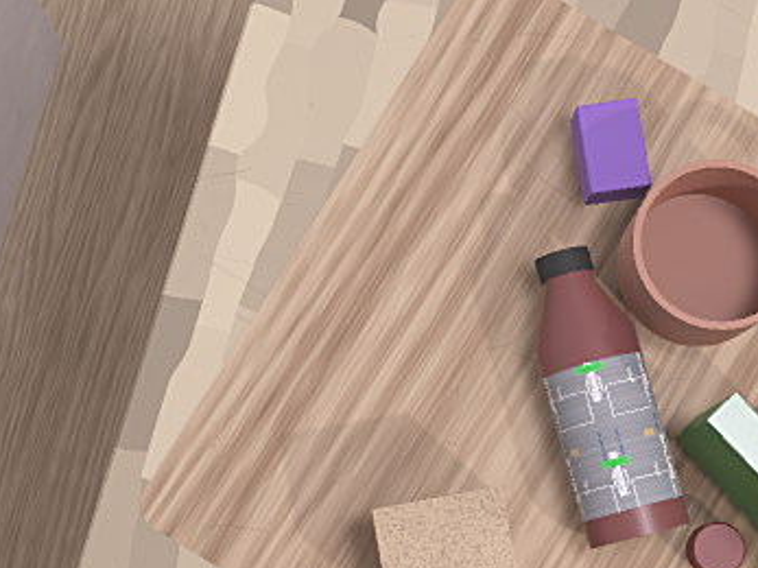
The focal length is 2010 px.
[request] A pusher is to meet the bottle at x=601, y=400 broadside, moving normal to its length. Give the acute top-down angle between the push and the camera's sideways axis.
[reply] 18°
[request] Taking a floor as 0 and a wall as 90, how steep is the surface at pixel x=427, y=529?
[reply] 0°
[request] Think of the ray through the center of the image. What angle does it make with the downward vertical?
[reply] 9°
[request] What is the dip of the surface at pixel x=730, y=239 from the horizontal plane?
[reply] 0°
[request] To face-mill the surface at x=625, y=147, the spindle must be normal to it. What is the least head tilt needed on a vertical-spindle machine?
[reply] 0°
